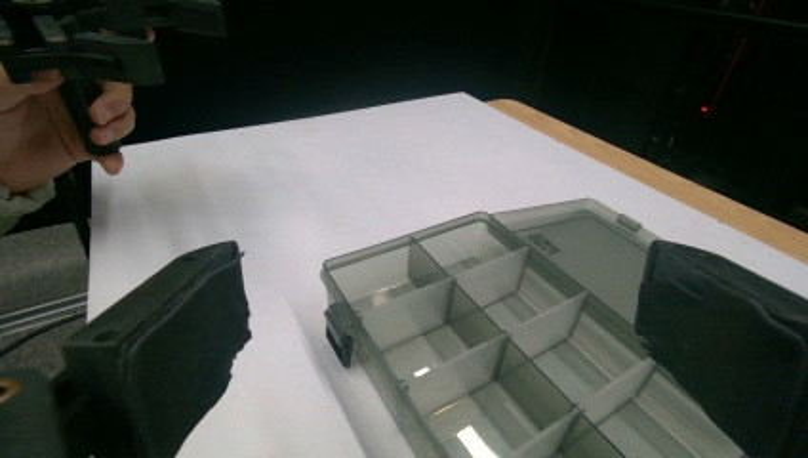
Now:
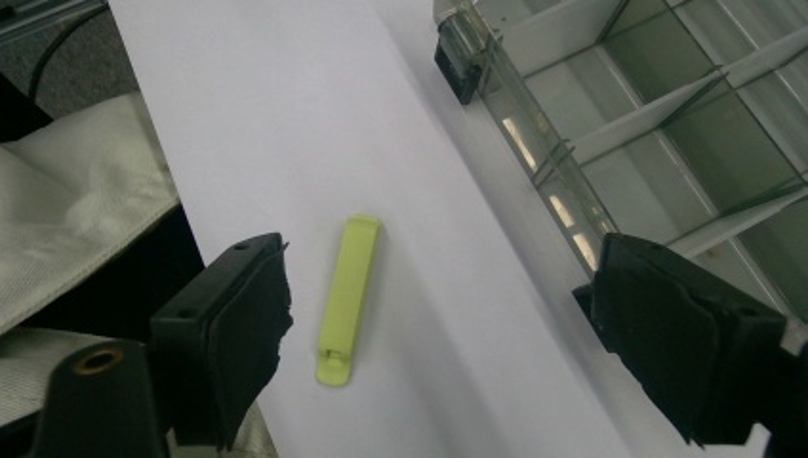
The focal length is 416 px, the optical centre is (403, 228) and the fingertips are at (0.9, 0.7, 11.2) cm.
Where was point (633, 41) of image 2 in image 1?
[472, 323]
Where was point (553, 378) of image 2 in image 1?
out of view
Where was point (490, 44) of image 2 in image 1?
[355, 321]
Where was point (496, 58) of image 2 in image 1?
[360, 329]
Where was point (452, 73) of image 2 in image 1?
[335, 343]
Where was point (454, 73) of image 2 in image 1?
[335, 343]
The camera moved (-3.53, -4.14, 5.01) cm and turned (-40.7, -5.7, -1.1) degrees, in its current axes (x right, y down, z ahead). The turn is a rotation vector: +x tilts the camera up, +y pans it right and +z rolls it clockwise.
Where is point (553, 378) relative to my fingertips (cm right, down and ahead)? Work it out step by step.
Match in image 1: out of view, so can't triangulate
Estimated depth ~ 16.1 cm
Right of the camera = (x - centre x) * depth / focal length = (553 - 403) * 16.1 / 416 = 5.8 cm
Down from the camera = (y - centre y) * depth / focal length = (378 - 228) * 16.1 / 416 = 5.8 cm
From the fingertips = (right, down, depth) - fingertips = (5.8, 5.8, 16.1) - (0.9, 0.7, 11.2) = (4.9, 5.1, 4.9) cm
Is that point where the fingertips would close? no
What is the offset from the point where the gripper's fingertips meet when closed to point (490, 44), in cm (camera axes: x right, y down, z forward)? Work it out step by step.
Match in image 1: (355, 321)
Lens distortion: small
Corrected for the turn = (355, 321) rotated by (40.7, 5.7, 1.1) degrees = (397, 5)
Disparity in x = 397 - 490 = -93 px
Pixels from centre = 397 - 403 = -6 px
Depth = (focal length * move right - pixels from centre * move ahead) / disparity = (416 * (-3.53) - (-6) * 5.01) / (-93) = (-1468.48 - (-30.06)) / (-93) = -1438.42 / (-93) = 15.5 cm
Right of the camera = (x - centre x) * depth / focal length = (490 - 403) * 15.5 / 416 = 3.2 cm
Down from the camera = (y - centre y) * depth / focal length = (44 - 228) * 15.5 / 416 = -6.9 cm
From the fingertips = (right, down, depth) - fingertips = (3.2, -6.9, 15.5) - (0.9, 0.7, 11.2) = (2.3, -7.6, 4.3) cm
Is that point where the fingertips would close? no
